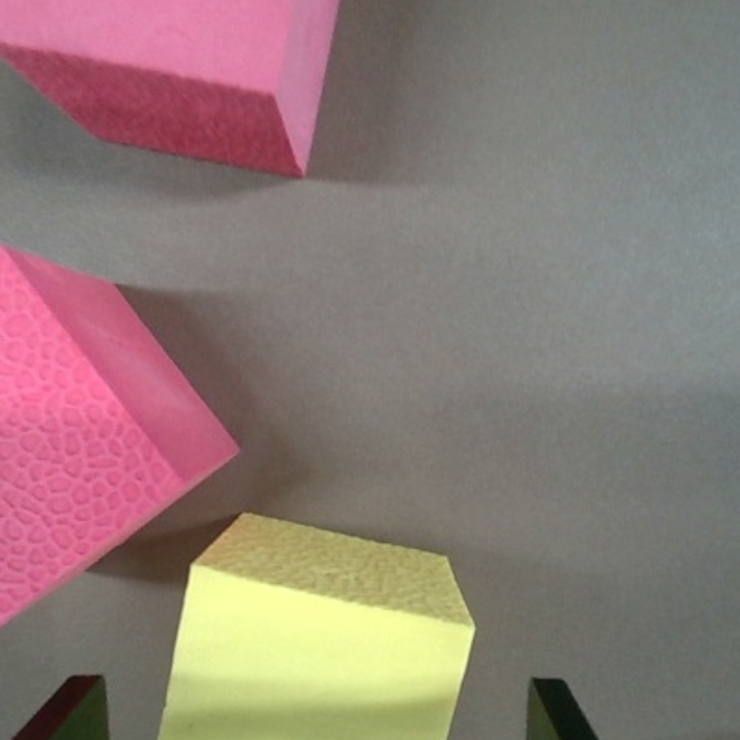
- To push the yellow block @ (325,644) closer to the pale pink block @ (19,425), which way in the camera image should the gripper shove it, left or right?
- left
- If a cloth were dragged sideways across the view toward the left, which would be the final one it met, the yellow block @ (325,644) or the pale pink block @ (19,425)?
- the pale pink block
